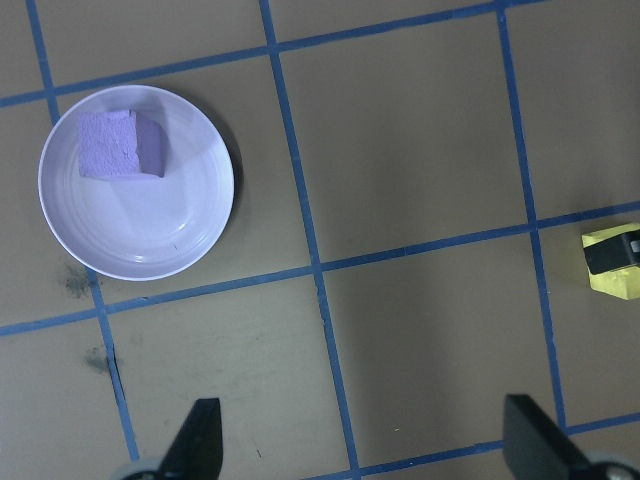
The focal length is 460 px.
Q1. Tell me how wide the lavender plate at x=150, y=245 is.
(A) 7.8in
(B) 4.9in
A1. A

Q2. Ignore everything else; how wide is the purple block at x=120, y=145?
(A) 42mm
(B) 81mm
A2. B

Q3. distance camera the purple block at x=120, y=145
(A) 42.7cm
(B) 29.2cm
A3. A

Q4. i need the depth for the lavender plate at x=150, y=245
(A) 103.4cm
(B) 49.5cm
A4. B

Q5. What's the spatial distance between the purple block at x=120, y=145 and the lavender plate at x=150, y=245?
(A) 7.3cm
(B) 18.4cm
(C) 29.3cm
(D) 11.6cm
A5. D

